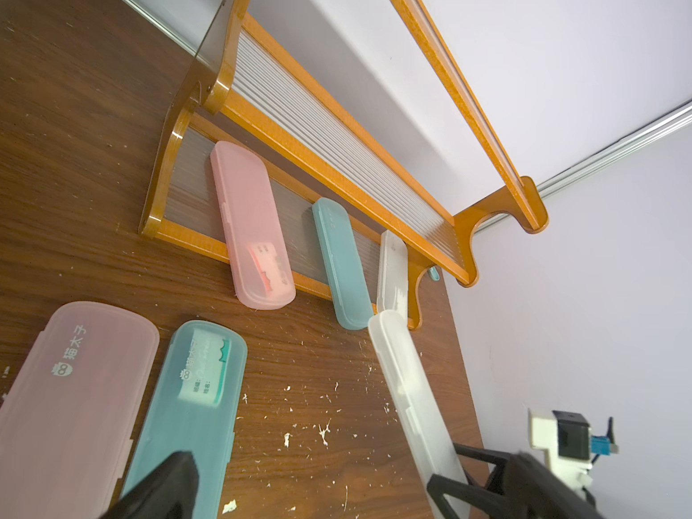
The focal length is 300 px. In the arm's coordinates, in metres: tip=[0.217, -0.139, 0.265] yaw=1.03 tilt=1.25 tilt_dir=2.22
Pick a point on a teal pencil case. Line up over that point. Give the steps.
Teal pencil case: at (189, 422)
Spot straight below the gripper: (119, 493)
Gap right in the image: about 0.030 m
Gap up in the image: about 0.051 m
Image right, in the arm's axes = (cos(yaw), sin(yaw)) = (cos(1.03), sin(1.03)) = (0.515, 0.857)
Image up, in the arm's axes = (-sin(yaw), cos(yaw)) = (-0.857, 0.515)
Move = gap right * image right + gap up * image up = 0.030 * (0.515, 0.857) + 0.051 * (-0.857, 0.515) = (-0.028, 0.052) m
Goal = tip + move = (0.217, -0.139) + (-0.028, 0.052) = (0.189, -0.087) m
Distance to move = sqrt((-0.028)^2 + 0.052^2) = 0.059 m
Lined up already (within 0.02 m)? 0.059 >= 0.02, so no
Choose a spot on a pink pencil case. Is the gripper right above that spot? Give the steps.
Pink pencil case: at (263, 279)
Spot straight below the gripper: (119, 493)
Gap right in the image: about 0.059 m
Gap up in the image: about 0.201 m
Image right, in the arm's axes = (cos(yaw), sin(yaw)) = (cos(1.03), sin(1.03)) = (0.515, 0.857)
Image up, in the arm's axes = (-sin(yaw), cos(yaw)) = (-0.857, 0.515)
Move = gap right * image right + gap up * image up = 0.059 * (0.515, 0.857) + 0.201 * (-0.857, 0.515) = (-0.142, 0.154) m
Goal = tip + move = (0.217, -0.139) + (-0.142, 0.154) = (0.075, 0.015) m
Distance to move = sqrt((-0.142)^2 + 0.154^2) = 0.209 m
Lined up (within 0.02 m)? 0.209 >= 0.02, so no
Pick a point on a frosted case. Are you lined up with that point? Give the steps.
Frosted case: at (432, 450)
Spot straight below the gripper: (119, 493)
Gap right in the image: about 0.213 m
Gap up in the image: about 0.034 m
Image right, in the arm's axes = (cos(yaw), sin(yaw)) = (cos(1.03), sin(1.03)) = (0.515, 0.857)
Image up, in the arm's axes = (-sin(yaw), cos(yaw)) = (-0.857, 0.515)
Move = gap right * image right + gap up * image up = 0.213 * (0.515, 0.857) + 0.034 * (-0.857, 0.515) = (0.081, 0.200) m
Goal = tip + move = (0.217, -0.139) + (0.081, 0.200) = (0.298, 0.061) m
Distance to move = sqrt(0.081^2 + 0.200^2) = 0.216 m
Lined up (within 0.02 m)? 0.216 >= 0.02, so no
